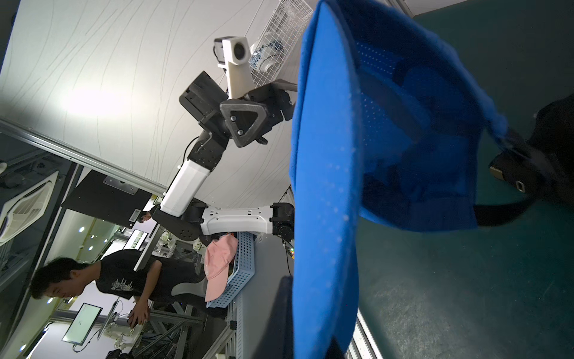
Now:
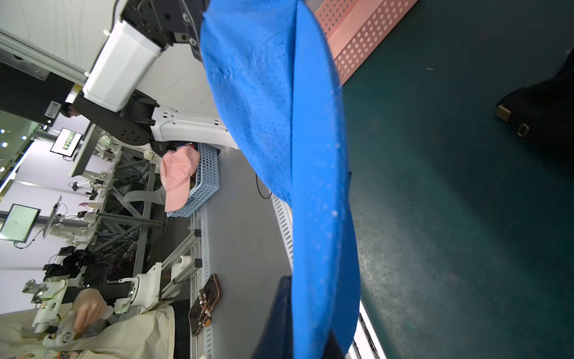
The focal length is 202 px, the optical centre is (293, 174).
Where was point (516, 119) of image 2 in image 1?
[509, 177]
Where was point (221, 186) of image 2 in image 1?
[256, 272]
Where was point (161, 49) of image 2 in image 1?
[210, 171]
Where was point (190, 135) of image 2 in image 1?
[230, 227]
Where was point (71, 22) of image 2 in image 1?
[159, 156]
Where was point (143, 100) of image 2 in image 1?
[197, 204]
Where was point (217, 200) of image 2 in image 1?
[252, 287]
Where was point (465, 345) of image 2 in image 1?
out of view
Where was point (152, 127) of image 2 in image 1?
[202, 224]
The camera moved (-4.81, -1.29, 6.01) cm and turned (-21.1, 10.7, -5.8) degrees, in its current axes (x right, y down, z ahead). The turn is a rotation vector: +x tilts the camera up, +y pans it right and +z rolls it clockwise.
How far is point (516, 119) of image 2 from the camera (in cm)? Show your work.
Match in image 1: (509, 177)
Lens distortion: small
Without the rotation = (509, 177) rotated by (21.1, -10.7, 5.8) degrees = (450, 123)
Disparity in x = 450 - 516 = -66 px
Pixels from centre = 450 - 293 = 157 px
Depth = (focal length * move right - pixels from centre * move ahead) / disparity = (202 * (-4.81) - 157 * 6.01) / (-66) = (-971.62 - 943.57) / (-66) = -1915.19 / (-66) = 29.0 cm
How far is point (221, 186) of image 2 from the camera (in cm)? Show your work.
Match in image 1: (256, 272)
Lens distortion: small, but non-square pixels can throw off triangulation
Depth: about 81.5 cm
